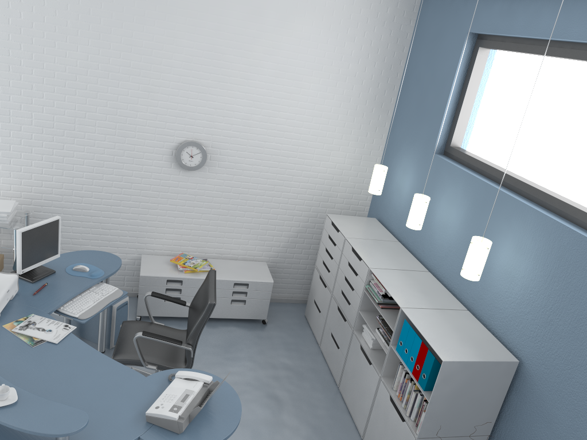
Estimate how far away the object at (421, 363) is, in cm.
317.7
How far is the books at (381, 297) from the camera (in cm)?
388.7
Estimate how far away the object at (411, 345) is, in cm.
332.7
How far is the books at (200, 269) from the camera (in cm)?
484.6
